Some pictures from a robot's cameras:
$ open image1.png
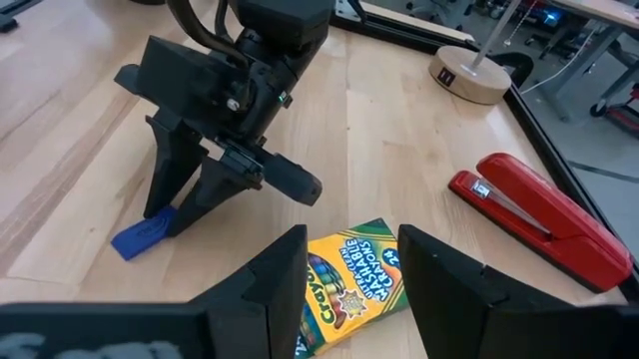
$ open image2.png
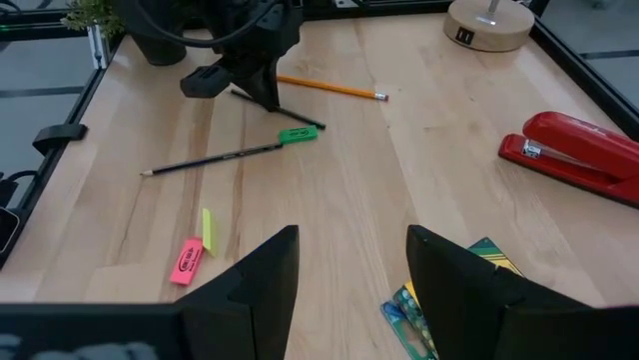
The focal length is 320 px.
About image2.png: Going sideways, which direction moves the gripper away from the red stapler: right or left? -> Left.
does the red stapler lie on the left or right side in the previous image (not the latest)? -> Right.
